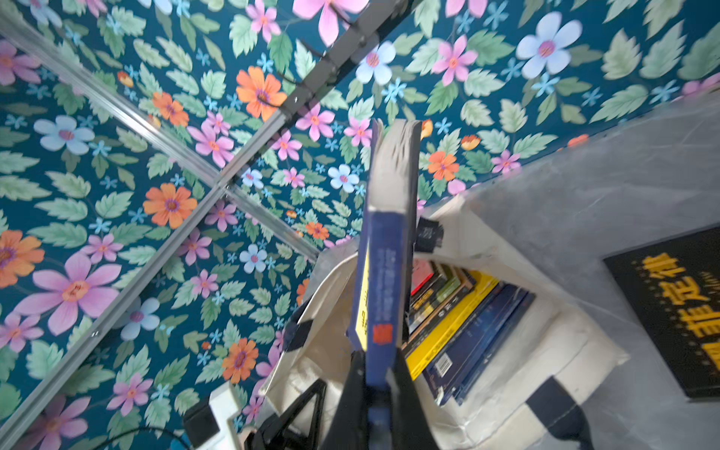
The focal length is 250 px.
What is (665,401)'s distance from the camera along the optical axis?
0.805ft

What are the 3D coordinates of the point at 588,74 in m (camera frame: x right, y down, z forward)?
(0.357, -0.222, 0.411)

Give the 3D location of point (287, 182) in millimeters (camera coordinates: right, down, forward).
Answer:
(-242, -103, 744)

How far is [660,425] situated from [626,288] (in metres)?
0.13

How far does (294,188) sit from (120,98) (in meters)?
0.46

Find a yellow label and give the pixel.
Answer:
(363, 315)

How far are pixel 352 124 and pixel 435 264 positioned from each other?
35.7cm

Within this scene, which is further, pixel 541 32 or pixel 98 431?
pixel 98 431

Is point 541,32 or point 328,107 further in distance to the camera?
point 328,107

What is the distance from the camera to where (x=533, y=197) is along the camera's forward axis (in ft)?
1.55

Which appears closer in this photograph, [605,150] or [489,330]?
[489,330]

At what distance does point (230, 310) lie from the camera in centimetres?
74.7

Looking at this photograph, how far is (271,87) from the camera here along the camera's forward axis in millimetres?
530

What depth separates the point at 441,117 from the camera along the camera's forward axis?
516 millimetres

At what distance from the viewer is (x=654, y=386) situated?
0.837 feet

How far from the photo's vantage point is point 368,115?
54.8 cm

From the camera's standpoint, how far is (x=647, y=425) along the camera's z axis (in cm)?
24.5

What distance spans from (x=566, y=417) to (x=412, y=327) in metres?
0.18
